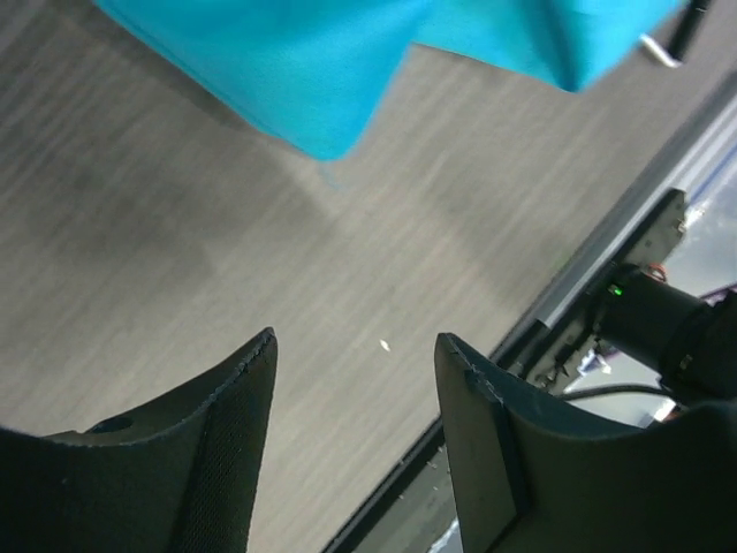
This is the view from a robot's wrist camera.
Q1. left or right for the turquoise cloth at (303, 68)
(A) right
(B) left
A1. B

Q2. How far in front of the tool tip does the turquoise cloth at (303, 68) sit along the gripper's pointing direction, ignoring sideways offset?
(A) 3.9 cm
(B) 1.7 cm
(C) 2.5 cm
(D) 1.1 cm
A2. A

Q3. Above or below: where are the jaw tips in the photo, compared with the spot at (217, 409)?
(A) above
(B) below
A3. A

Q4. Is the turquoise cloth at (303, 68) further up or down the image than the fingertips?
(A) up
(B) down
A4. A

